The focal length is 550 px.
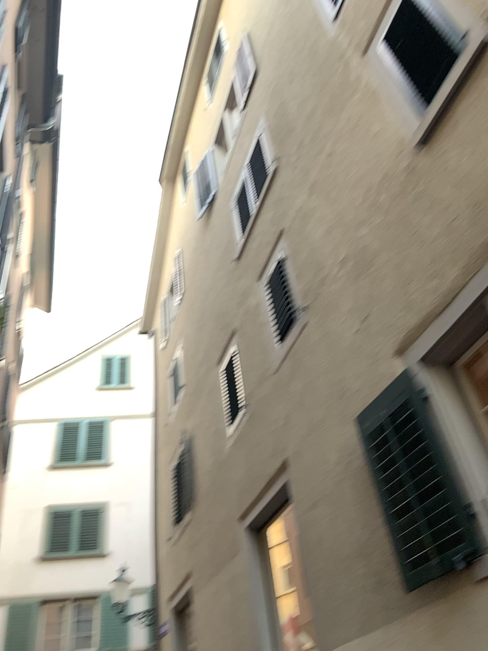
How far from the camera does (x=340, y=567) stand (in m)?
4.83

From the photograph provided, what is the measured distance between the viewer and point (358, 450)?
4711 mm

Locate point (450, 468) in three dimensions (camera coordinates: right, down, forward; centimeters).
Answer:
(137, 96, 365)

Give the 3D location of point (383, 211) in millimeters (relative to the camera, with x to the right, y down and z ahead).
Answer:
(1208, -981, 4750)

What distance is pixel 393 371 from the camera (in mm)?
4379

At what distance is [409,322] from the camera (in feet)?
14.0

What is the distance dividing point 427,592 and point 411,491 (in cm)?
67

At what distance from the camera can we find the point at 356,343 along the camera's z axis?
4918mm

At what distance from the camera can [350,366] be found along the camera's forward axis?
4.95 meters

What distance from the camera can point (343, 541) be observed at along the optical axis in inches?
189

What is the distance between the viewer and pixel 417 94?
14.9 ft

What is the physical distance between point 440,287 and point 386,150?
155 centimetres

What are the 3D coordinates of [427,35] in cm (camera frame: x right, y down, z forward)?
(147, -232, 441)

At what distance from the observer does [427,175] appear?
4254 mm
